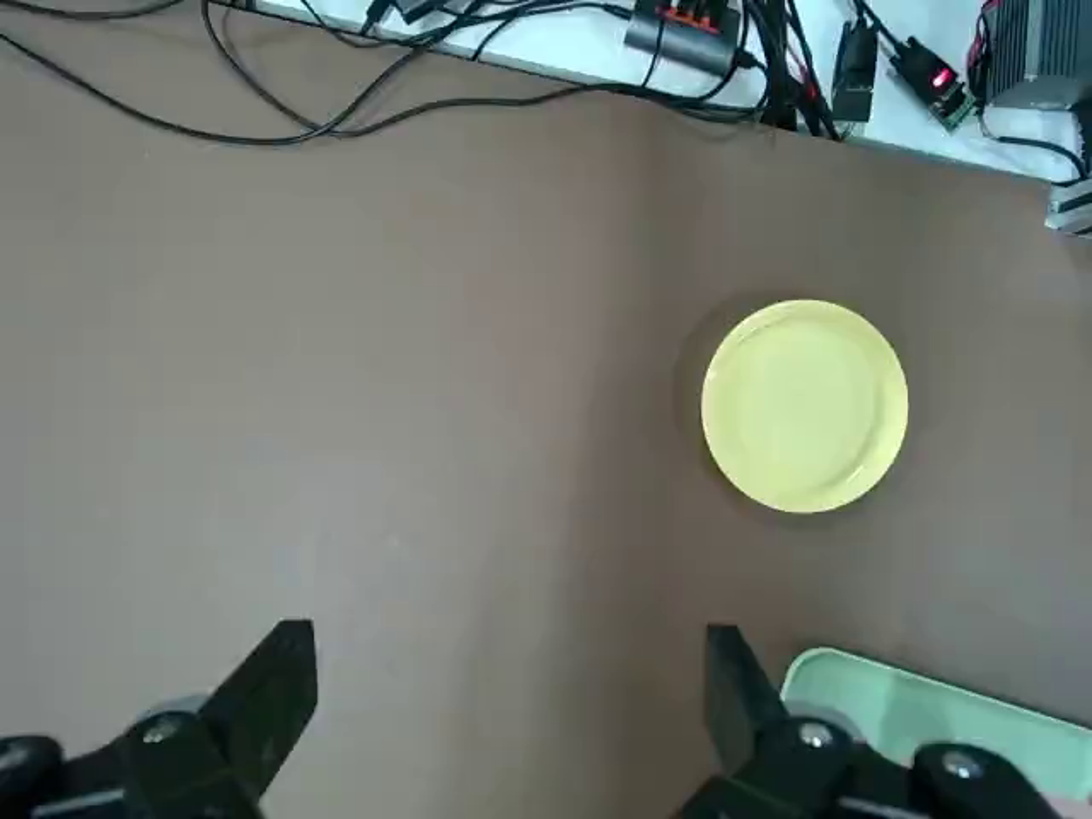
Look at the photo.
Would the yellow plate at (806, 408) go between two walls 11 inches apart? Yep.
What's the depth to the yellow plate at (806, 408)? Around 23.2 inches.
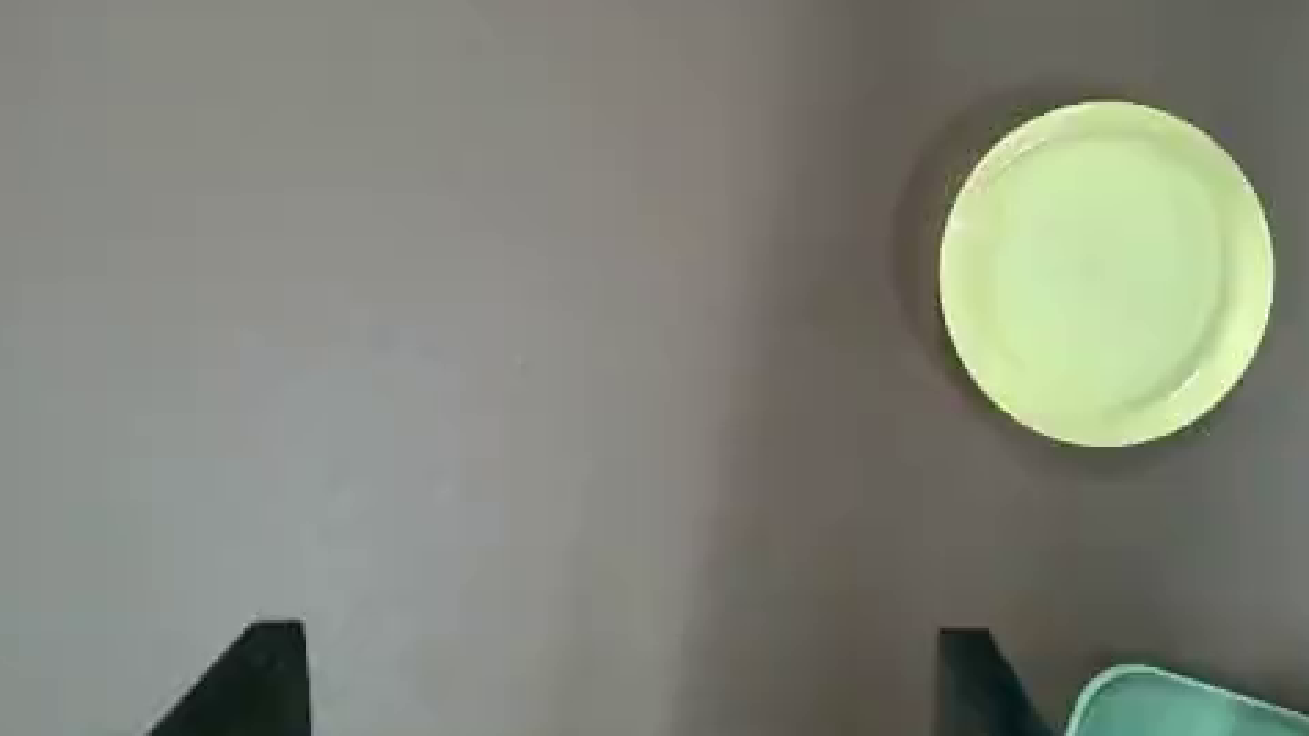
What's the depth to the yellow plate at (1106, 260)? Around 23.2 inches.
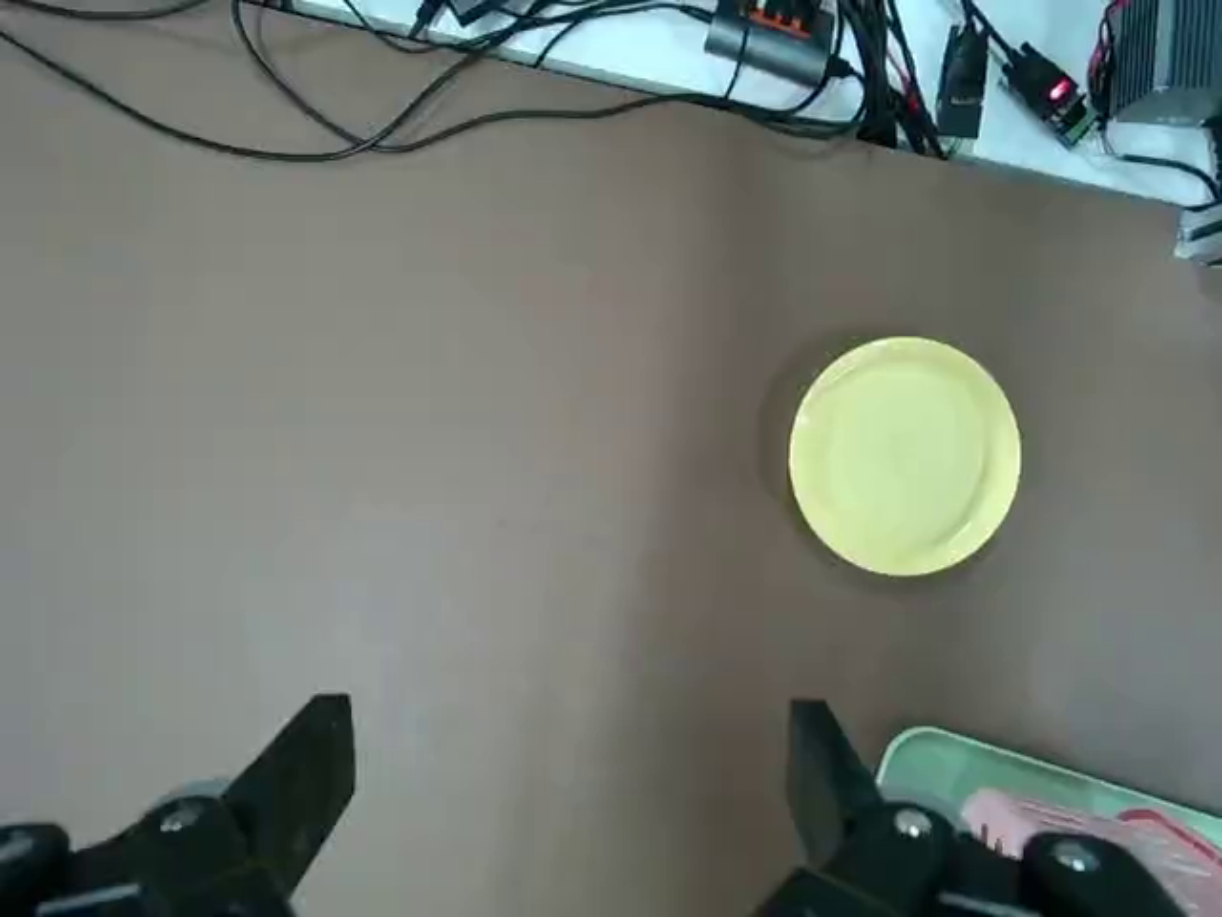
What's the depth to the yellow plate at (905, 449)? Around 23.2 inches.
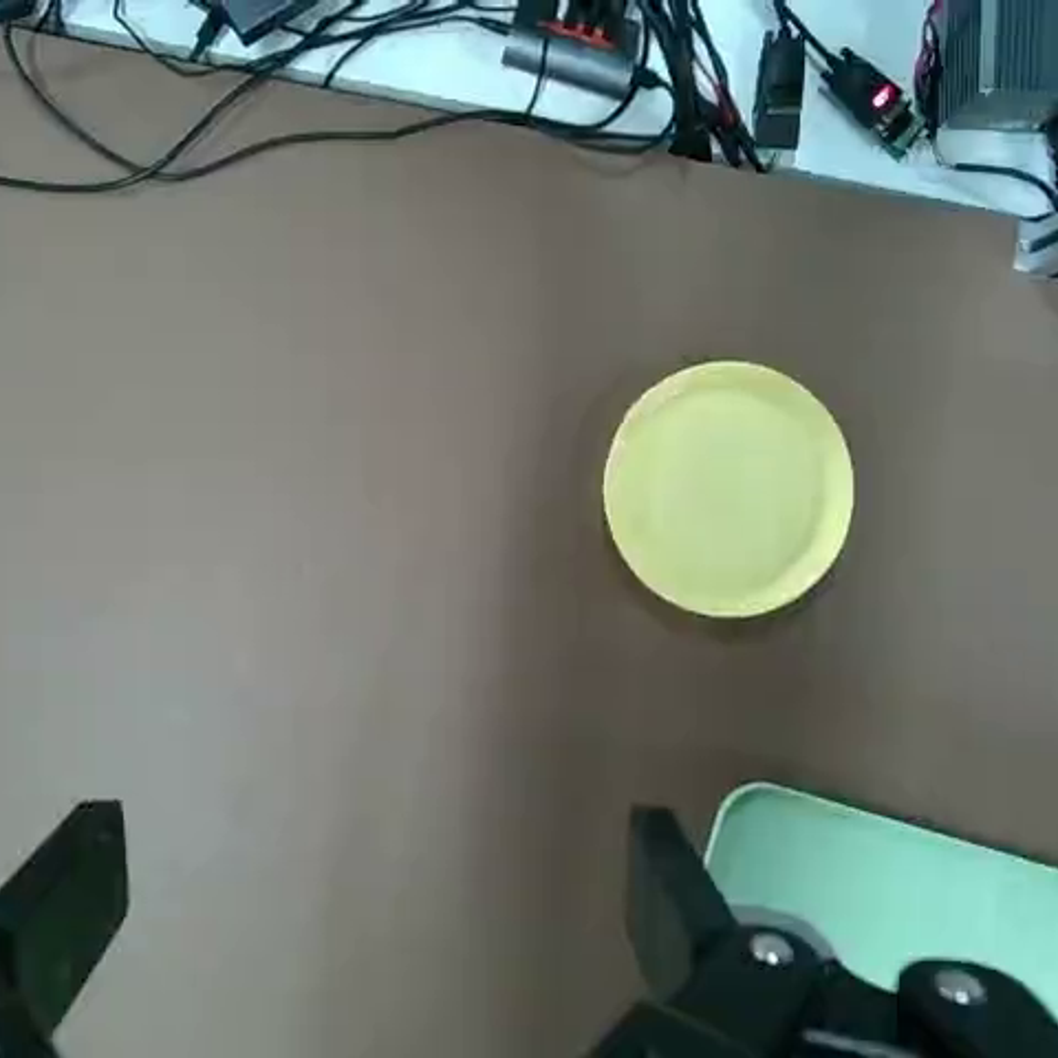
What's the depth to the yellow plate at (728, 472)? Around 24.9 inches.
